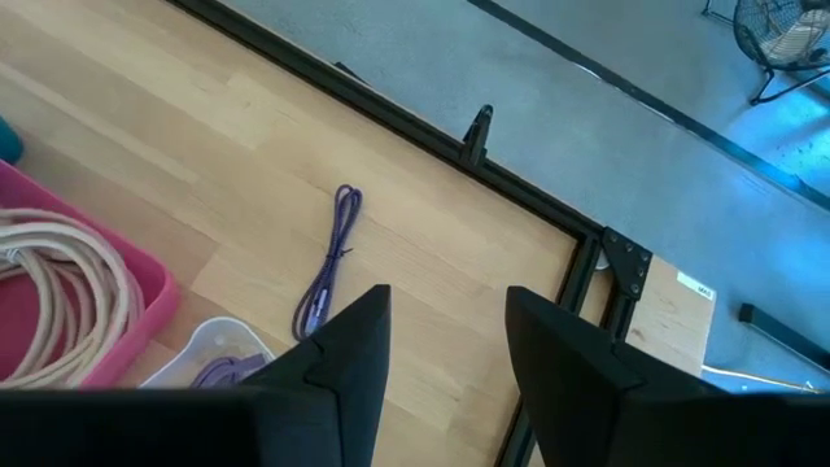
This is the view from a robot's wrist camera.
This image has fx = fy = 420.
If the camera panned left, would the pink bin @ x=23, y=193's distance from the centre of the view grow?
Answer:
No.
Which half of the photo would you search to find the part of the pink bin @ x=23, y=193, right or left?
Answer:
Left.
Hand placement for shoving the black frame rail @ x=462, y=155 toward the gripper: right or left side of it, from the camera's view?
Answer:
Right.
